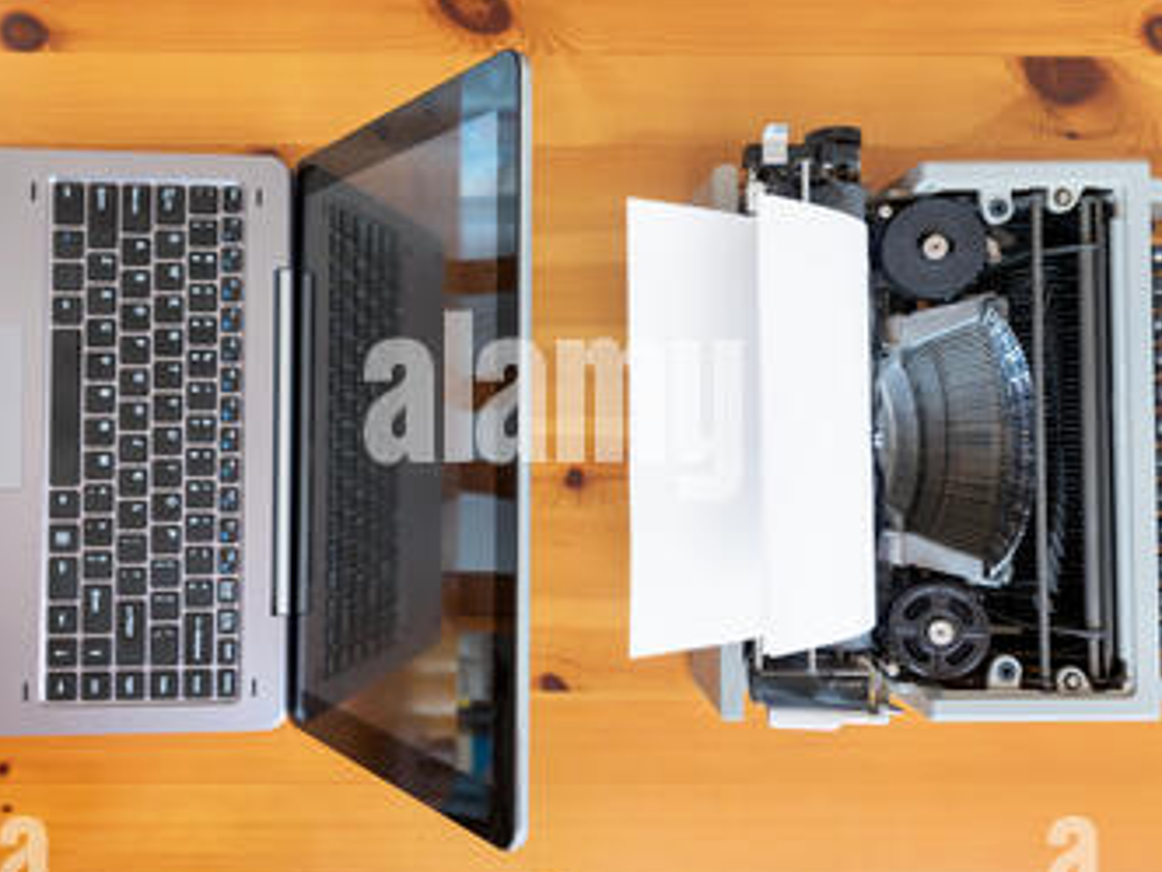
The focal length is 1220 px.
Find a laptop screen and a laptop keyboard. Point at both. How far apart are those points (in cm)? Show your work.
Laptop screen: pixel (414, 446), depth ≈ 56.1 cm
Laptop keyboard: pixel (148, 446), depth ≈ 66.1 cm
Gap across the image ≈ 15.6 cm
Depth gap = 66.1 - 56.1 = 10.0 cm
Straight-line distance = √(gap across the image² + depth gap²) = √(15.6² + 10.0²) = 18.5 cm
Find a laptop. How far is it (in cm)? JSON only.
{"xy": [222, 446], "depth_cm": 66.2}
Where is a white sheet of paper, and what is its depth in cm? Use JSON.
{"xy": [813, 425], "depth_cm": 56.8}
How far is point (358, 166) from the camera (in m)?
0.631
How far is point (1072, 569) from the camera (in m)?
0.646
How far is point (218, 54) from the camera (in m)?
0.729
